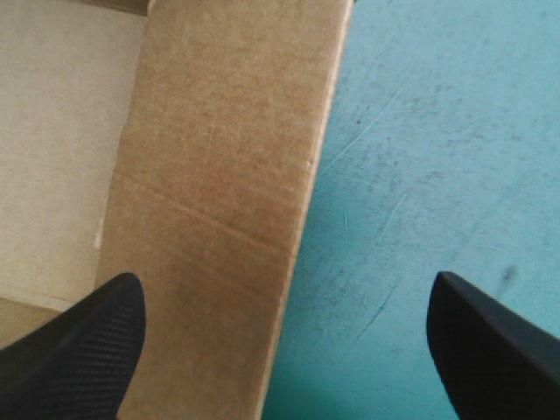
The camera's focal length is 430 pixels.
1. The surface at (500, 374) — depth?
0.086 m.
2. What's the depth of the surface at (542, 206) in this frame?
0.244 m.
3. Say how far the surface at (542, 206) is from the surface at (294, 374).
0.170 m.
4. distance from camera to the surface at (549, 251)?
0.245 m.
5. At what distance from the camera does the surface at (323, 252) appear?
0.250 m.
